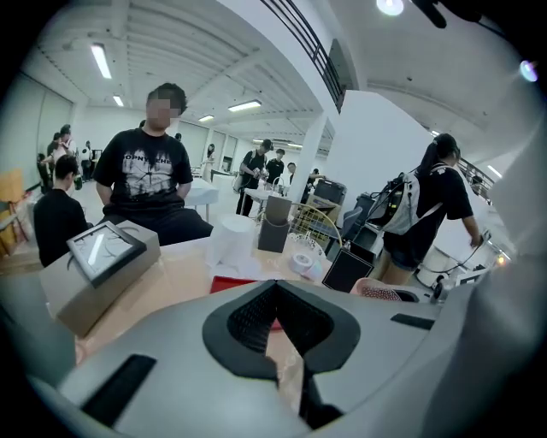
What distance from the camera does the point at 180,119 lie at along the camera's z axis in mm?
3337

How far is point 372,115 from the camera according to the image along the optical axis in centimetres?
202.9

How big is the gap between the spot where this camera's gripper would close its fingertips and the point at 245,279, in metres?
0.176

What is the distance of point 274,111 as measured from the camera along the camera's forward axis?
9.665 ft

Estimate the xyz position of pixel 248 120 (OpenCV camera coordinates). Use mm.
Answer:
(-834, -3164, 3526)

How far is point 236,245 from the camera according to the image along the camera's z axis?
277 mm

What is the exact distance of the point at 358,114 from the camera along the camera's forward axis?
221.3 centimetres

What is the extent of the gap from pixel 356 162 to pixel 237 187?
253.3 cm

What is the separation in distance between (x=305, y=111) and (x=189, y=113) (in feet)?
12.525

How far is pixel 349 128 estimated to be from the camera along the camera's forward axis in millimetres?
2398

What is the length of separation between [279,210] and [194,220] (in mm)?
449

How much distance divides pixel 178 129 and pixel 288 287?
594.2cm

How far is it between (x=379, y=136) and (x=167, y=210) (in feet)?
11.814

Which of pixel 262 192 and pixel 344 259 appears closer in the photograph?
pixel 344 259

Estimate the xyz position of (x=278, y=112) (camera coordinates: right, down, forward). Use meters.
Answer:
(0.108, -2.906, 2.954)

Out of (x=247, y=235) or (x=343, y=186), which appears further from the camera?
(x=343, y=186)

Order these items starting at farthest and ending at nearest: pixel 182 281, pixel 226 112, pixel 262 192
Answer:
pixel 226 112, pixel 262 192, pixel 182 281

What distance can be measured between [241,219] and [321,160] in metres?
4.743

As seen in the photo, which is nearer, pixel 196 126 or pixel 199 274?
pixel 199 274

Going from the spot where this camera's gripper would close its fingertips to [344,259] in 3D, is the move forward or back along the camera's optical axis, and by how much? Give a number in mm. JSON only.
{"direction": "forward", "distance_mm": 156}

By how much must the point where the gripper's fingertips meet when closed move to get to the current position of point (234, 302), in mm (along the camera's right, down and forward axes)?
(-32, -1, -40)

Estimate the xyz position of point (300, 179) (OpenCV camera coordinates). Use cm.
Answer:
(51.3, -77.3, 244.9)

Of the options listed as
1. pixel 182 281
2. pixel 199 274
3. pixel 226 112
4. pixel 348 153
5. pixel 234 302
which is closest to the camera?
pixel 234 302

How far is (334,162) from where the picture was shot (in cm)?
269.5

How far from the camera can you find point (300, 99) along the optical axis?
2.125 meters

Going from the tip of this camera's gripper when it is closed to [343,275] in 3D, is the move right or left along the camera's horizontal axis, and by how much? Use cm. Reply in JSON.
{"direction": "right", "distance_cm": 15.4}

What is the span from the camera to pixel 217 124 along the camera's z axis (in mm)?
3979
